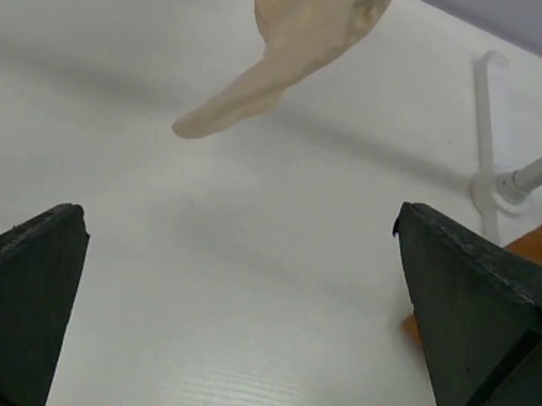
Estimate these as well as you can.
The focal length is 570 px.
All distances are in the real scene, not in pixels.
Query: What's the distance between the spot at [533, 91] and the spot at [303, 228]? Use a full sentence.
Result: Taking depth into account, the spot at [533, 91] and the spot at [303, 228] are 0.400m apart.
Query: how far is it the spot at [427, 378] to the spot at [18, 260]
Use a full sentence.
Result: Taking depth into account, the spot at [427, 378] and the spot at [18, 260] are 0.456m apart.
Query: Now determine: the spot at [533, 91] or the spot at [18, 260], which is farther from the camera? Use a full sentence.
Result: Ranking the spot at [533, 91] and the spot at [18, 260] by depth, the farther comes out as the spot at [533, 91].
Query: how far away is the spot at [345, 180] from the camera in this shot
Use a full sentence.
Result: Looking through the camera, the spot at [345, 180] is about 0.544m away.
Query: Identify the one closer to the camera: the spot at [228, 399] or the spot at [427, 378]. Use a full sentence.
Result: For the spot at [228, 399] versus the spot at [427, 378], closer to the camera is the spot at [228, 399].
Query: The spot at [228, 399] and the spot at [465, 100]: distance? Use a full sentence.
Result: The direct distance between the spot at [228, 399] and the spot at [465, 100] works out to 0.429m.
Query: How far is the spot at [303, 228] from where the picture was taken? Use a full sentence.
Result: The spot at [303, 228] appears at a camera distance of 0.507m.
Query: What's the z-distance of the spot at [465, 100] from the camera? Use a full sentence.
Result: Seen from the camera, the spot at [465, 100] lies at a depth of 0.654m.
